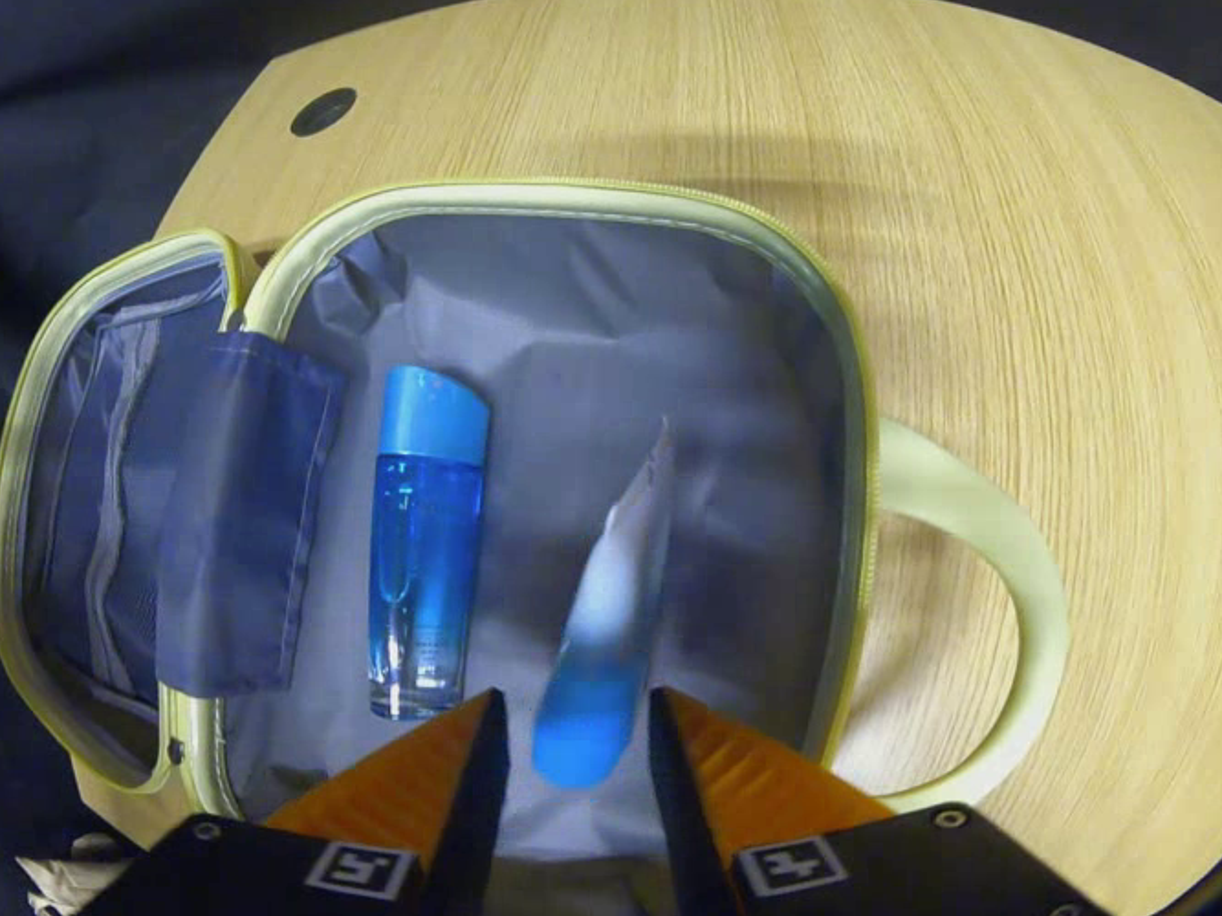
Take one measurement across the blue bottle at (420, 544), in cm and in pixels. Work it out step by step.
True size ≈ 3.9 cm
Edge pixels: (370, 540), (476, 550)
Size in pixels = √((476 - 370)² + (550 - 540)²) = 106 px
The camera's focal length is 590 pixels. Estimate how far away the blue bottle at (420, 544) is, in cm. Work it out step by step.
Depth = focal length × true size / size in pixels = 590 × 3.9 / 106 = 21.7 cm
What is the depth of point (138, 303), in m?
0.273
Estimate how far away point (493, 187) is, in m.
0.186
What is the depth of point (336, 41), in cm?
36.3
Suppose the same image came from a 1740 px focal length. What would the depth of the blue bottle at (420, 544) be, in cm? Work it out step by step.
Depth = focal length × true size / size in pixels = 1740 × 3.9 / 106 = 64.0 cm
